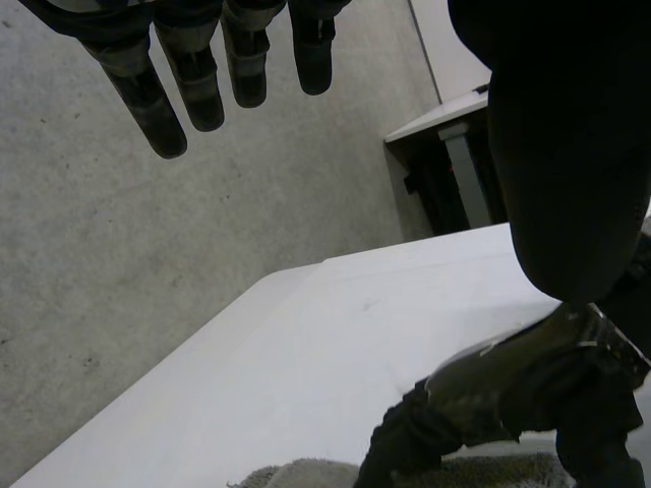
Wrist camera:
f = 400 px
Quick one: depth of the surface at (x=53, y=58), in centimeters?

About 66.5 cm.

Which is the closer of the two, the surface at (x=340, y=116) or the surface at (x=250, y=136)?

The surface at (x=250, y=136).

ok so the surface at (x=288, y=159) and the surface at (x=427, y=259), which one is further away from the camera in this shot

The surface at (x=288, y=159).

